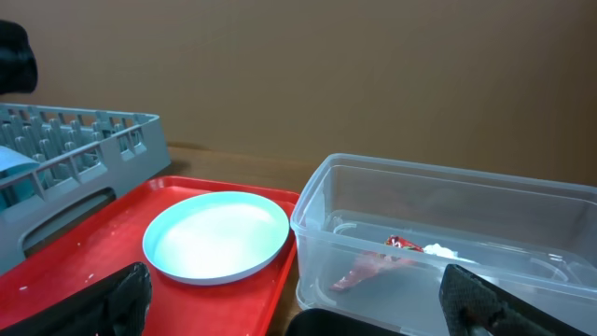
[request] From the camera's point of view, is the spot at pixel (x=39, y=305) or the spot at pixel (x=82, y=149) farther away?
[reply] the spot at pixel (x=82, y=149)
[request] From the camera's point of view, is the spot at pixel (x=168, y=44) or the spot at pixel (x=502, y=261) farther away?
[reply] the spot at pixel (x=168, y=44)
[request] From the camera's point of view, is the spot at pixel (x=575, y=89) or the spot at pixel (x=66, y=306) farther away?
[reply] the spot at pixel (x=575, y=89)
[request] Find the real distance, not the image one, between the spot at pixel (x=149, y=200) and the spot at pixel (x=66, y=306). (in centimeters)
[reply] 46.8 cm
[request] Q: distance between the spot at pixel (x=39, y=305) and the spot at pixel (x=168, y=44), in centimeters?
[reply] 50.9 cm
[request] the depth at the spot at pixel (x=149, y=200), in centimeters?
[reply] 49.2 cm
